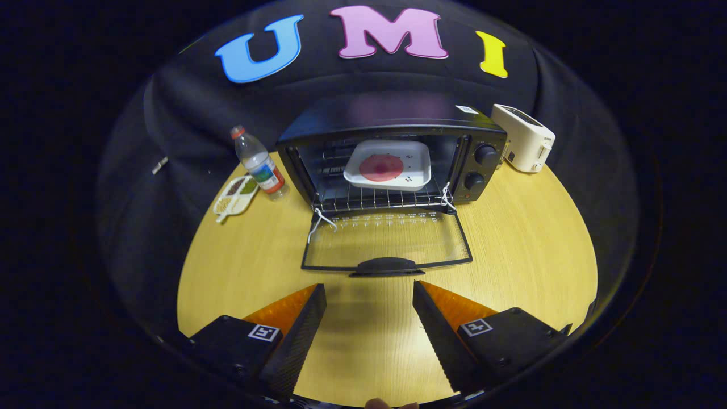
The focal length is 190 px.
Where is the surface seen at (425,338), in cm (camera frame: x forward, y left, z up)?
(19.7, -8.1, -20.7)

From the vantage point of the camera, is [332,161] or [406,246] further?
[332,161]

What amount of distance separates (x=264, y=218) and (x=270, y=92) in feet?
1.565

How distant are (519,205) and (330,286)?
434mm

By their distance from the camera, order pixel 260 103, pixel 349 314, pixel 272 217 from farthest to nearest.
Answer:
pixel 260 103 > pixel 272 217 > pixel 349 314

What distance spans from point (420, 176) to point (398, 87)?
0.426 meters

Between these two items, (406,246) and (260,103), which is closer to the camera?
(406,246)

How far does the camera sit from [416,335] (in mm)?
203

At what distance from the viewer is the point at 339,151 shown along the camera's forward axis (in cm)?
39.3

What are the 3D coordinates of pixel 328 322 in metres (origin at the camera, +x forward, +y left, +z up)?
(0.232, 0.062, -0.193)

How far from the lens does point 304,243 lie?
33.0 centimetres

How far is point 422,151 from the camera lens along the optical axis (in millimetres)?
338

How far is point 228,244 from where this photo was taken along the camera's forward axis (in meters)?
0.351

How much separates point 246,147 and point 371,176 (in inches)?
9.94

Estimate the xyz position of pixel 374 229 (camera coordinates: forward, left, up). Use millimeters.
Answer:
(332, -10, -35)

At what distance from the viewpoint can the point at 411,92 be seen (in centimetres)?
30.6

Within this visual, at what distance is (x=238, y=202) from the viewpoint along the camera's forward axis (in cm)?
41.1

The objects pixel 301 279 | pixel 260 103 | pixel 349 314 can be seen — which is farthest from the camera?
pixel 260 103

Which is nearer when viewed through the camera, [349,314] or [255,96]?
[349,314]

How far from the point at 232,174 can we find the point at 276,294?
582 mm

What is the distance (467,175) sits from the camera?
266 mm

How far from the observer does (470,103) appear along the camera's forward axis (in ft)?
1.628

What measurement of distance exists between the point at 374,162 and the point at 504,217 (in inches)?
11.55
